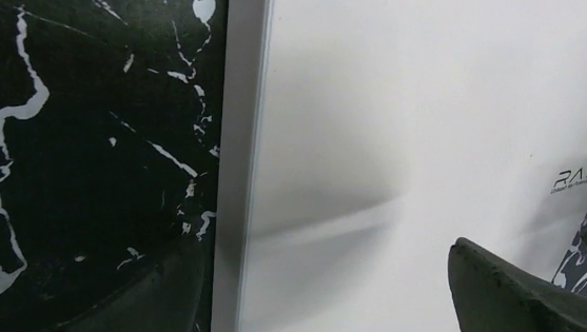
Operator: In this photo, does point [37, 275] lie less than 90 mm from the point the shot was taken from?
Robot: no
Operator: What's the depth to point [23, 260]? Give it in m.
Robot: 0.13 m
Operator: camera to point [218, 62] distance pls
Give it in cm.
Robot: 13 cm
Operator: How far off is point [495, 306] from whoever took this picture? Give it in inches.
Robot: 4 in
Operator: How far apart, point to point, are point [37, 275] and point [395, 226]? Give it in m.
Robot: 0.12 m
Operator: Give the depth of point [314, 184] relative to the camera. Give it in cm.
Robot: 14 cm
